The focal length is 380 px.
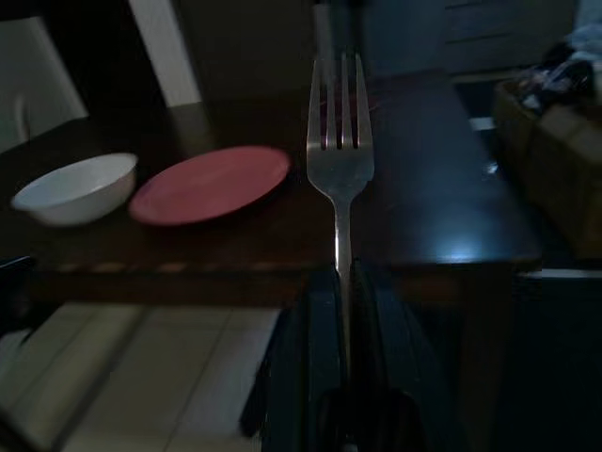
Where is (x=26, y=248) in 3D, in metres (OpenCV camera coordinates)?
(-0.337, 0.033, 0.463)

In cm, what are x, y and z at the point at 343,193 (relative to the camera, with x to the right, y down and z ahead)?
(1.3, -0.9, 12.3)

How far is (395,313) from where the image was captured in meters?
0.078

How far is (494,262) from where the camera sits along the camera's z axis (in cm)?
29.0

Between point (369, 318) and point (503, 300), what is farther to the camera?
point (503, 300)

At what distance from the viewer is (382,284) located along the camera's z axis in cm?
8.7

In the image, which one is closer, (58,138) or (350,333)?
(350,333)

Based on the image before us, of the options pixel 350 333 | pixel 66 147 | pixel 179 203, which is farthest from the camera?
pixel 66 147

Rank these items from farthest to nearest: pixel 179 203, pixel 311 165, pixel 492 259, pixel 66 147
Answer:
pixel 66 147, pixel 179 203, pixel 492 259, pixel 311 165

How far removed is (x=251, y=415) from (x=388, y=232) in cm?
73.8

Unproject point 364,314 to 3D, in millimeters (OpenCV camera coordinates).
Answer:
(13, 20, 81)

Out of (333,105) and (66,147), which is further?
(66,147)

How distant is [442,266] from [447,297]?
0.111ft

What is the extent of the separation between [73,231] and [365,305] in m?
0.493

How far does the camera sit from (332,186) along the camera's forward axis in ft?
0.407

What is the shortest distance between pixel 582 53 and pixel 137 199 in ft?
4.893

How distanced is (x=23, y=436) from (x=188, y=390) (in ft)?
1.150

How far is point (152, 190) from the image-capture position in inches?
19.75

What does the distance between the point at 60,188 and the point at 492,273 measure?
555 millimetres

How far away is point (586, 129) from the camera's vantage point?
3.644 feet

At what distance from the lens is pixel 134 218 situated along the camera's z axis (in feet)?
1.528

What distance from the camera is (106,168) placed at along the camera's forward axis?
56.8 centimetres

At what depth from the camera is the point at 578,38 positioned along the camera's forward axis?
1.307m
